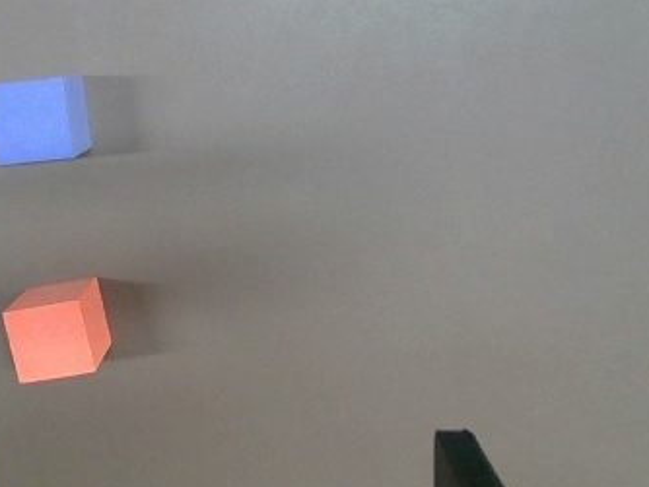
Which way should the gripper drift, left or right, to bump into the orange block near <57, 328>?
Left
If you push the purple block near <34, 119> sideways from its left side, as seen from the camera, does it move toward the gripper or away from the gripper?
Toward the gripper
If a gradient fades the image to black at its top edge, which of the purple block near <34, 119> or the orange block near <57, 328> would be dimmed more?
The purple block
